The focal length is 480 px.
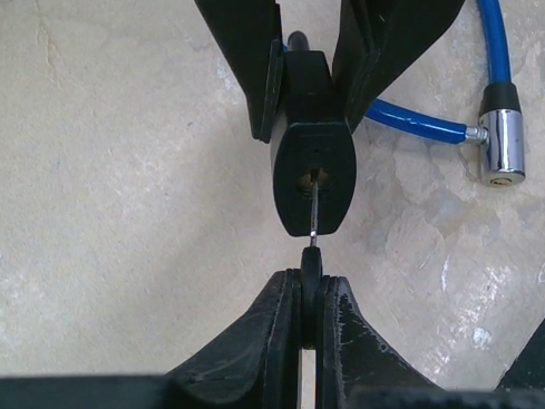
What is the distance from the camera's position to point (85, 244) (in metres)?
0.262

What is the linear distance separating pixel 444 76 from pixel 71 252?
237 millimetres

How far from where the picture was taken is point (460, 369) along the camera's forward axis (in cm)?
25.1

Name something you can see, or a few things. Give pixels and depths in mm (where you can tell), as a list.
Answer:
- table (83, 136): 276 mm
- key (311, 265): 140 mm
- padlock (311, 158): 166 mm
- blue cable lock (499, 47)

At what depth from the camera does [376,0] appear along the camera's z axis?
0.143m

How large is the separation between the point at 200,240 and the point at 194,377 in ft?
0.631

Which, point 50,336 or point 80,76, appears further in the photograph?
point 80,76

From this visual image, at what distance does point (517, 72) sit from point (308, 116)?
20.9 centimetres

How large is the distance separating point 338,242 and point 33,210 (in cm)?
16.0

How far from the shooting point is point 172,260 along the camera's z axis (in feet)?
0.858

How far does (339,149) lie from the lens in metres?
0.164

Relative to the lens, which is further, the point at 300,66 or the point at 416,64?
the point at 416,64

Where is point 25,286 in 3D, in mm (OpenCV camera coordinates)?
(-122, 41, 257)

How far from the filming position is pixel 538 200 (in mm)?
274

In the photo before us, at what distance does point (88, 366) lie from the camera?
0.815 feet

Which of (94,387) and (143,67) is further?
(143,67)

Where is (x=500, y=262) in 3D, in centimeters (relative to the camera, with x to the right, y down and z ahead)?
(13.4, 3.4, 26.5)

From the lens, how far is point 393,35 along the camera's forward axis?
144mm
